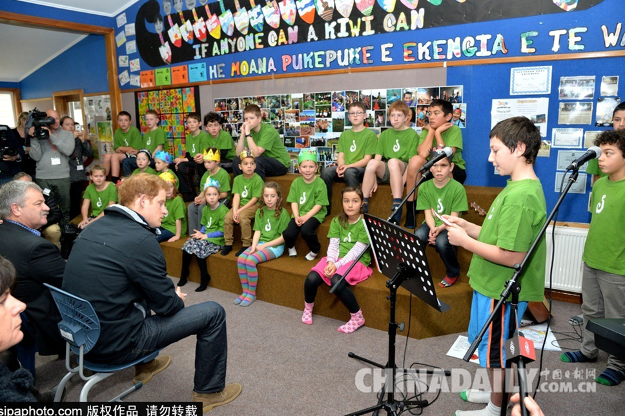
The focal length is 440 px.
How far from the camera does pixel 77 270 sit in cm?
214

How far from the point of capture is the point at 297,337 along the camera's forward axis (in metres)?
3.27

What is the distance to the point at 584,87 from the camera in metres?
3.57

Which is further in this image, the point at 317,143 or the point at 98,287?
the point at 317,143

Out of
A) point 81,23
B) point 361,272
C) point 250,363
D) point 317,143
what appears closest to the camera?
point 250,363

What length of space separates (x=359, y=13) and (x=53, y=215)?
3.99 m

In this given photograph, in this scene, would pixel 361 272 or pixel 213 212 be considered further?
pixel 213 212

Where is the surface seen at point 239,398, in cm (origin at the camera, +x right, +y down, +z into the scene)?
(-43, 111, 255)

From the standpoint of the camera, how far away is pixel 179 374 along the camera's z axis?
9.33 feet

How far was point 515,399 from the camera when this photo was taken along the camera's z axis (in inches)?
46.5

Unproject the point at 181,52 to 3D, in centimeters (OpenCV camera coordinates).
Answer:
(-187, -223, 625)

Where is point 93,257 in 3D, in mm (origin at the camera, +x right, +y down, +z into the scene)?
(-1059, 239, 2119)

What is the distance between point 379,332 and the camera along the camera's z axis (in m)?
3.32

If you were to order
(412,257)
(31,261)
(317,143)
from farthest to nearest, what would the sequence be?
(317,143) → (31,261) → (412,257)

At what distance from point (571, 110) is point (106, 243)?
364 cm

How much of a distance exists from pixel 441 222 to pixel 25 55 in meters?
8.47

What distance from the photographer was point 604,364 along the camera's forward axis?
9.18ft

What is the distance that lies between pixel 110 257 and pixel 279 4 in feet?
13.2

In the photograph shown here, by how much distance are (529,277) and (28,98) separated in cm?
1035

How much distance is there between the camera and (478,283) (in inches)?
83.2

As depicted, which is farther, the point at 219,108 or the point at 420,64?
the point at 219,108

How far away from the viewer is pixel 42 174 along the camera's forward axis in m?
5.54

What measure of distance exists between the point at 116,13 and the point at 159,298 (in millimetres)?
6353
